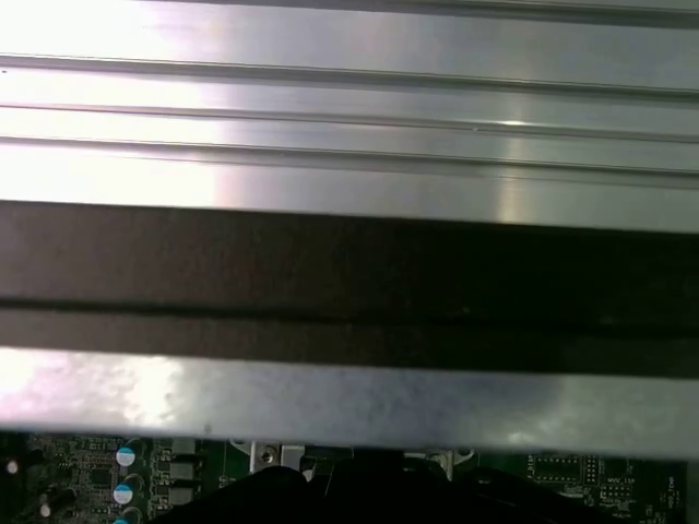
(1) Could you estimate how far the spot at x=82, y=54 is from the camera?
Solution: 0.204 m.
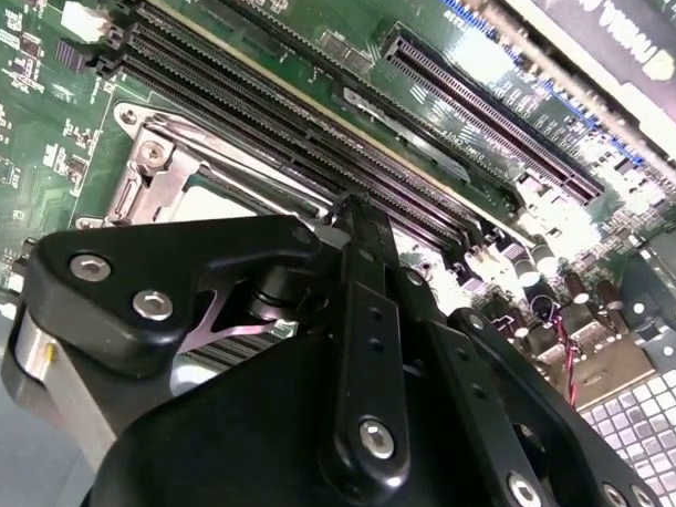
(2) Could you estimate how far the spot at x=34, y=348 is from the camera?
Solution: 0.074 m.
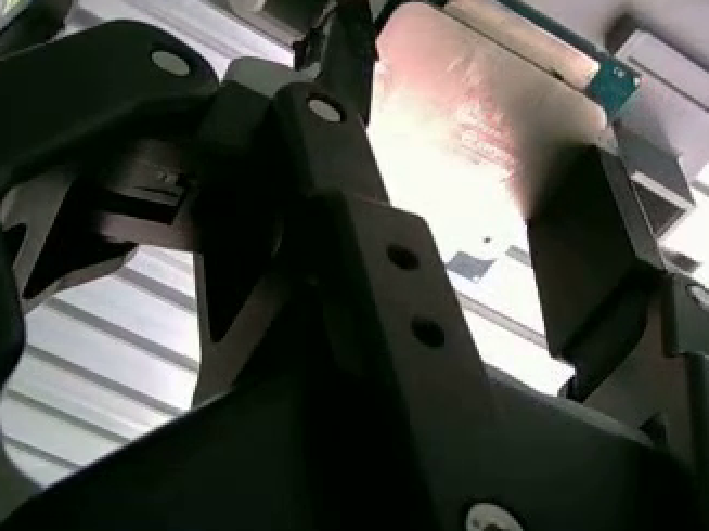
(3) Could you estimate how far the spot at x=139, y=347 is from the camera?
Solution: 0.477 m.
